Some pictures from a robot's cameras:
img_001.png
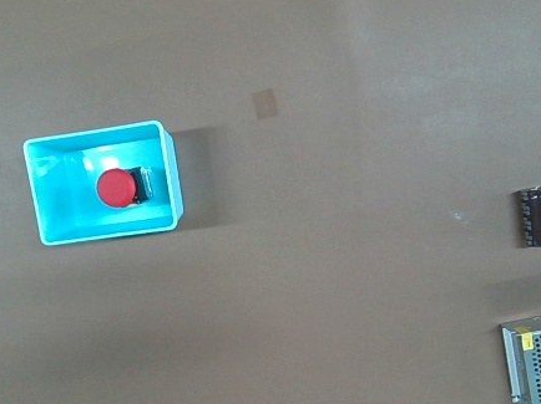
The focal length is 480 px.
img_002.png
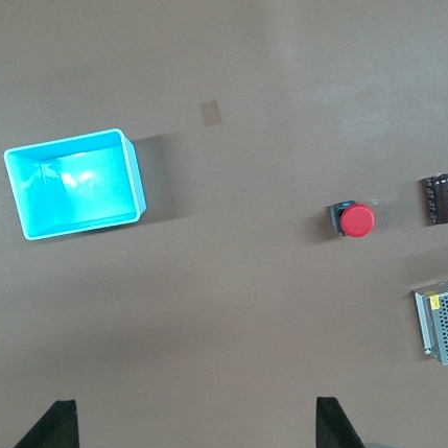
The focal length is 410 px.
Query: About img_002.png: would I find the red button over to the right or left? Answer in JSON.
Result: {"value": "right"}
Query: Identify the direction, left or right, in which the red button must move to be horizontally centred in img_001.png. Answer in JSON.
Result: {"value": "right"}
